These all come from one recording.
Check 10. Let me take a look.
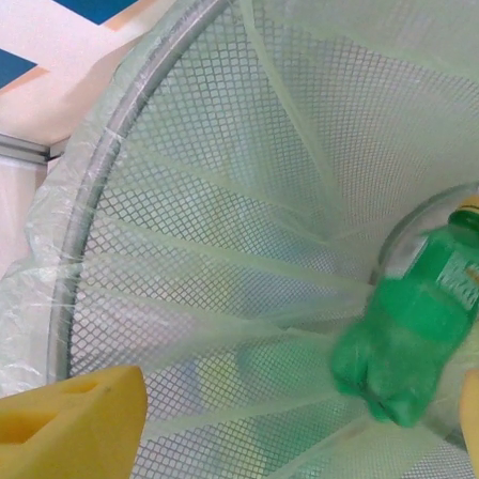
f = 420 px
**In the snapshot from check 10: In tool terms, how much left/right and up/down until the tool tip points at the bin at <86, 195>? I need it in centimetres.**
8.4 left and 1.4 up

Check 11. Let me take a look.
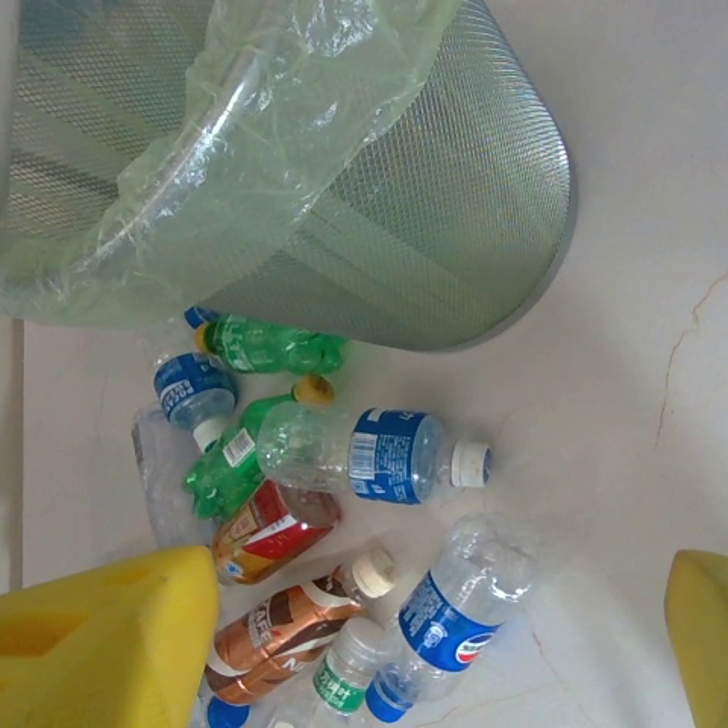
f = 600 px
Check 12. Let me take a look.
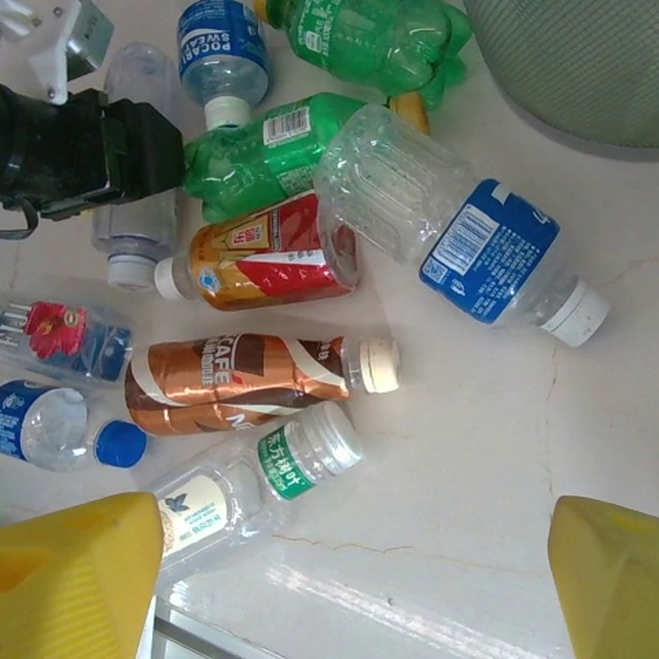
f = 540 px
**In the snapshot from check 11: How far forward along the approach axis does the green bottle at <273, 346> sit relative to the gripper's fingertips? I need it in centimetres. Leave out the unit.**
36.3

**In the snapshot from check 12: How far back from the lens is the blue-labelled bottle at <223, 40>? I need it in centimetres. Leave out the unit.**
35.7

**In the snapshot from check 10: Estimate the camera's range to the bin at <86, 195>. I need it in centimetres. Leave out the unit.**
16.1

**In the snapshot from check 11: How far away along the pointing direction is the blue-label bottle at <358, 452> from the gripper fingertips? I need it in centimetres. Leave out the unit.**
25.6

